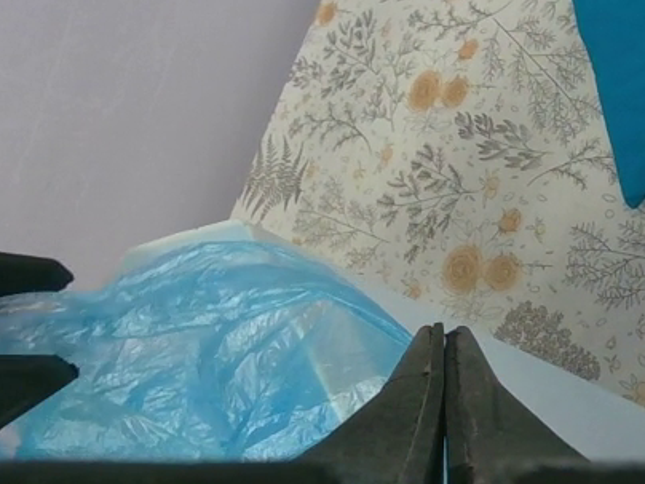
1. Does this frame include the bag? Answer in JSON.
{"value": true}
